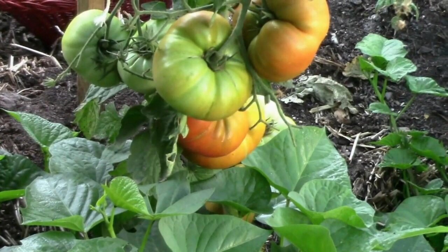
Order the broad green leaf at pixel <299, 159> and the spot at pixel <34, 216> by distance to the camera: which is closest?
The spot at pixel <34, 216>
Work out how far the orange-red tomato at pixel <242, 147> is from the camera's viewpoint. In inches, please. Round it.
Roughly 26 in
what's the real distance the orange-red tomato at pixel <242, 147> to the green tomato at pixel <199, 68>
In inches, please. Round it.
Roughly 6 in
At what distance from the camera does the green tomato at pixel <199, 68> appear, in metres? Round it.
Roughly 0.53 m
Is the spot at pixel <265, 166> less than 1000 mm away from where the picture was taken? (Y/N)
Y
